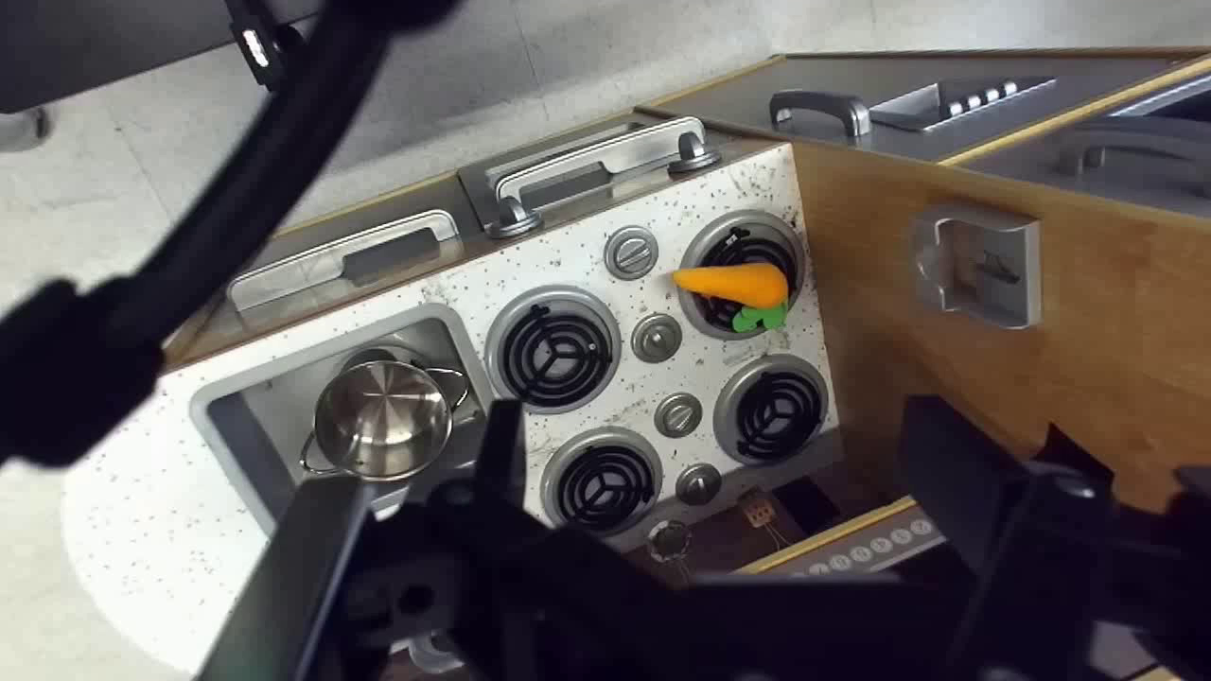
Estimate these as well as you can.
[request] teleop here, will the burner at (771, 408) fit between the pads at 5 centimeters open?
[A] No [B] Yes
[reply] [A] No
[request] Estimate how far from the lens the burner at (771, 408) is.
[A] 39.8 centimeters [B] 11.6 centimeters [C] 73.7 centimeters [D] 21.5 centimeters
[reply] [C] 73.7 centimeters
